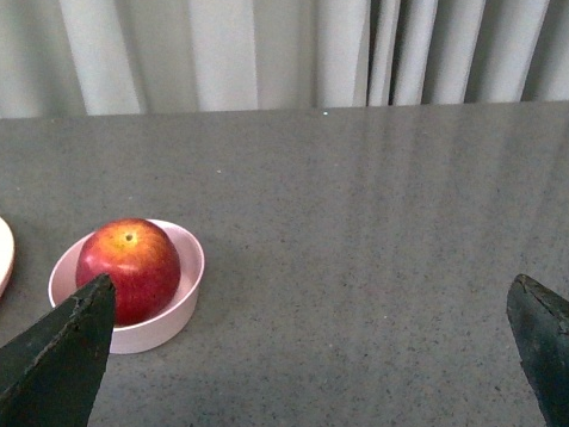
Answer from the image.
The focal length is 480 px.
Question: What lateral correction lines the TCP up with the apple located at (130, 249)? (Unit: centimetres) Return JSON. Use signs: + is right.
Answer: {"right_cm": -11.5}

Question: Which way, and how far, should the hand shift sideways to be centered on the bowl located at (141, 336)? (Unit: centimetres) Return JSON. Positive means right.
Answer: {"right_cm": -10.6}

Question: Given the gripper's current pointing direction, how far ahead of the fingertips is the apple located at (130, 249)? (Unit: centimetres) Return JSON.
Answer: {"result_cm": 20.6}

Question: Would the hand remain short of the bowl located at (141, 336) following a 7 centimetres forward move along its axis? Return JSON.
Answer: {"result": true}

